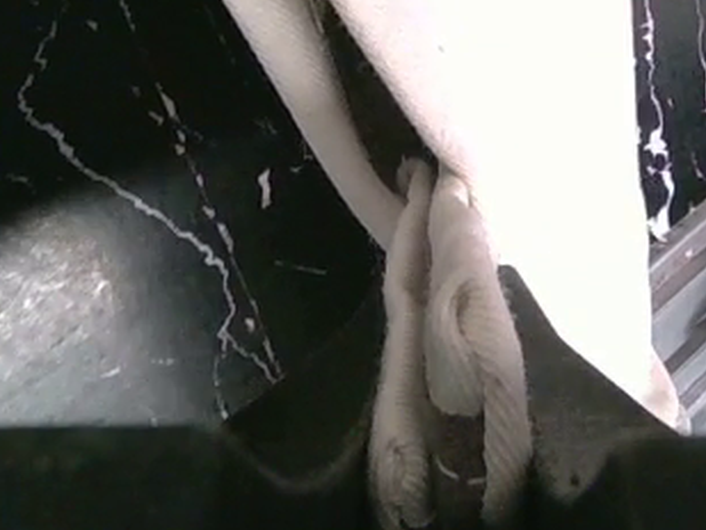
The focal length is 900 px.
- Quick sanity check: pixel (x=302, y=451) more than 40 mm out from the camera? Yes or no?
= Yes.
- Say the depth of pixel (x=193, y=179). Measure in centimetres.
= 19.6
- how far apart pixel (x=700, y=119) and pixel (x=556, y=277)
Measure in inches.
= 5.3
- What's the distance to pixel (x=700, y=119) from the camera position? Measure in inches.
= 11.4
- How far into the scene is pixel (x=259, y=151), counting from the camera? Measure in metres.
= 0.203
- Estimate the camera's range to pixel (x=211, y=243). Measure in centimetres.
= 20.3
